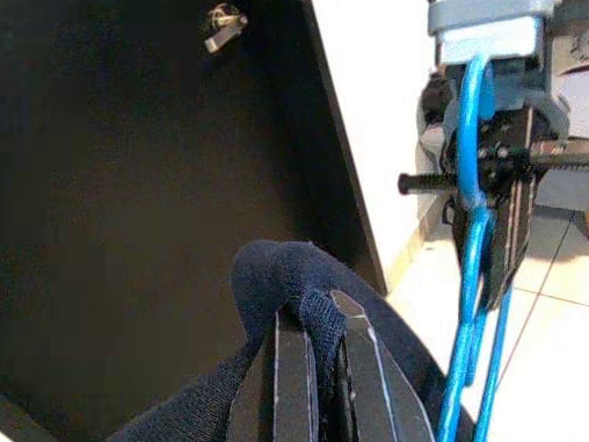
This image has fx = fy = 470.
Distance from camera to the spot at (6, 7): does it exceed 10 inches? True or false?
true
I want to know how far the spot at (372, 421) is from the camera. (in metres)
about 0.070 metres
